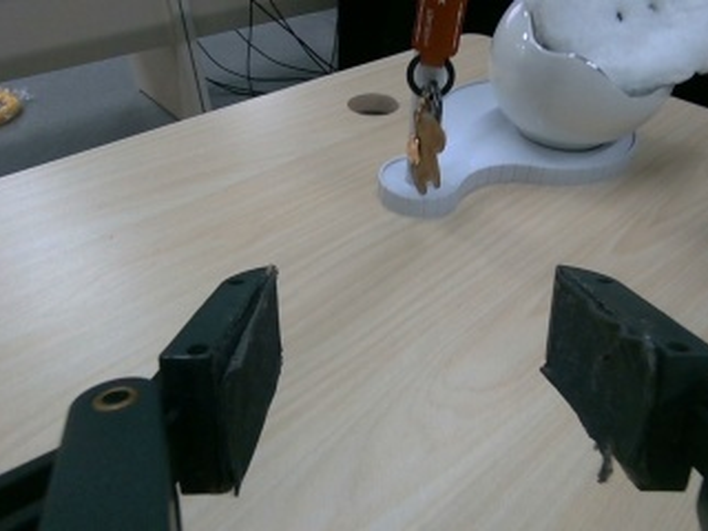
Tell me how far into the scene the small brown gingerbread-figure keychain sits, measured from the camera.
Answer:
30.4 cm
